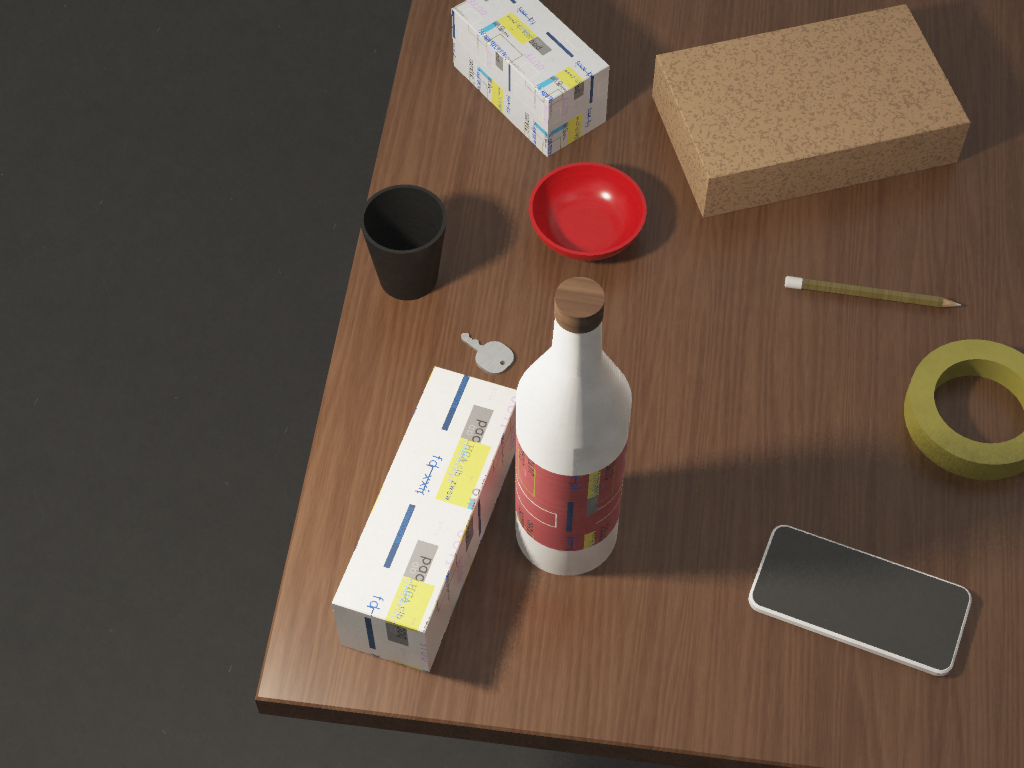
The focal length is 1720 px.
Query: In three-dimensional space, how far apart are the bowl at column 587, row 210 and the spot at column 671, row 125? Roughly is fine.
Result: 0.1 m
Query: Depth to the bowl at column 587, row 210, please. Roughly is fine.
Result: 1.4 m
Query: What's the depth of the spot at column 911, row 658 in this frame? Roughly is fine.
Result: 1.2 m
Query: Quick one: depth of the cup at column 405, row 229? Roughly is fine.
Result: 1.4 m
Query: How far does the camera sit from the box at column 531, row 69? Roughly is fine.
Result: 1.4 m
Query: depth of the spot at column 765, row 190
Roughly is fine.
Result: 1.4 m
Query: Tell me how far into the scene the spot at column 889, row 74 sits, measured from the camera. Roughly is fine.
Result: 1.5 m
